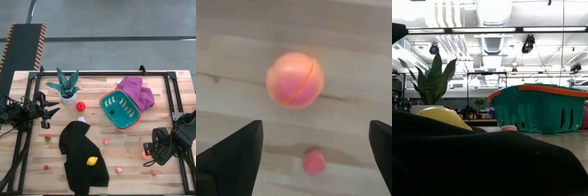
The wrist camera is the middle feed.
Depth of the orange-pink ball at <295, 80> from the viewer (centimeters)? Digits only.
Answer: 17.5
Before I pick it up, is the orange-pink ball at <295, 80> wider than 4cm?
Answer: Yes
